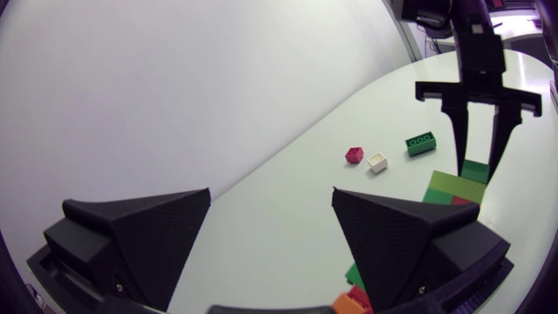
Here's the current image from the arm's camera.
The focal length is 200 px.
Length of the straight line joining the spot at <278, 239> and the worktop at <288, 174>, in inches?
Roughly 9.0 inches in a straight line.

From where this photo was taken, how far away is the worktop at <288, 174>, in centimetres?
Its depth is about 54.9 centimetres.

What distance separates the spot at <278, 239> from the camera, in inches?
About 13.5 inches.

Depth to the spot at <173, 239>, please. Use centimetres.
That's 6.9 centimetres.

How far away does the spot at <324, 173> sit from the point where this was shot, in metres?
0.454 metres.

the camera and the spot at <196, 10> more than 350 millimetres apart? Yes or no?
Yes.

